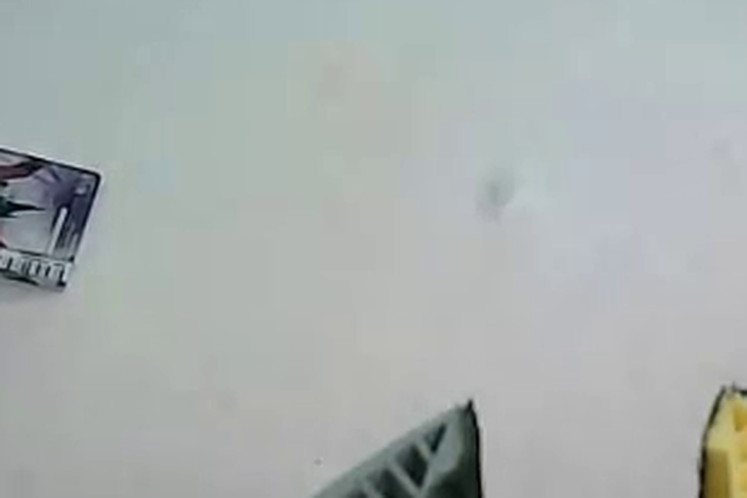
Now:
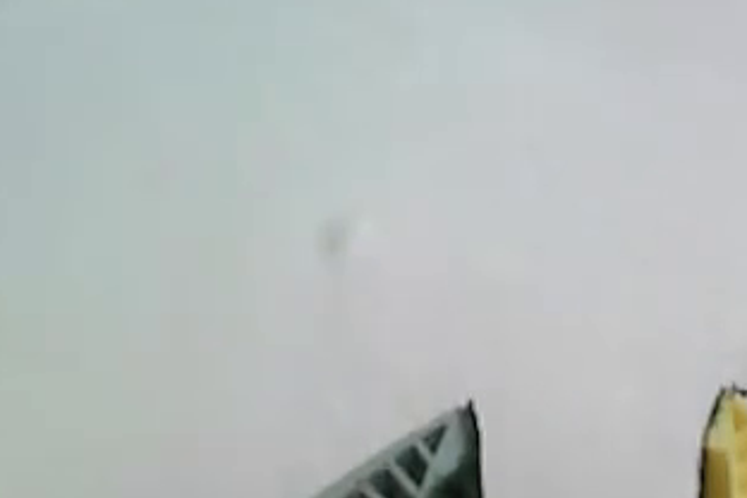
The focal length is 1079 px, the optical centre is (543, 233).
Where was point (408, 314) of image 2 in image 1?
[551, 287]
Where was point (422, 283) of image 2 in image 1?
[571, 260]
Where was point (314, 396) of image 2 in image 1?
[442, 343]
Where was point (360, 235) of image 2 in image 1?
[517, 195]
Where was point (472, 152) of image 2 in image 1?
[648, 141]
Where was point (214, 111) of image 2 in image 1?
[396, 34]
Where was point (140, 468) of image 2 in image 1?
[256, 366]
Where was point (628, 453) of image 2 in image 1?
out of view
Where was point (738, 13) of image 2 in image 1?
out of view
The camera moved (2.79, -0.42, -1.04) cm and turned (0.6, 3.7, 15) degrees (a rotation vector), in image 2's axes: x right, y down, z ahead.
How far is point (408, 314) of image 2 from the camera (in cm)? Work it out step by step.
Match in image 1: (551, 287)
Lens distortion: small
Without the rotation = (551, 287) rotated by (-0.6, -3.7, -15) degrees = (497, 303)
Parallax in x = 497 - 408 = 89 px
Pixels from centre = 497 - 543 = -46 px
Depth = (focal length * move right - pixels from centre * move ahead) / parallax = (1079 * 2.79 - (-46) * (-1.04)) / 89 = (3010.41 - 47.84) / 89 = 2962.57 / 89 = 33.3 cm
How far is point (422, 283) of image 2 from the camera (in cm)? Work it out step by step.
Match in image 1: (571, 260)
Lens distortion: small
Without the rotation = (571, 260) rotated by (-0.6, -3.7, -15) degrees = (510, 272)
Parallax in x = 510 - 422 = 88 px
Pixels from centre = 510 - 543 = -33 px
Depth = (focal length * move right - pixels from centre * move ahead) / parallax = (1079 * 2.79 - (-33) * (-1.04)) / 88 = (3010.41 - 34.32) / 88 = 2976.09 / 88 = 33.8 cm
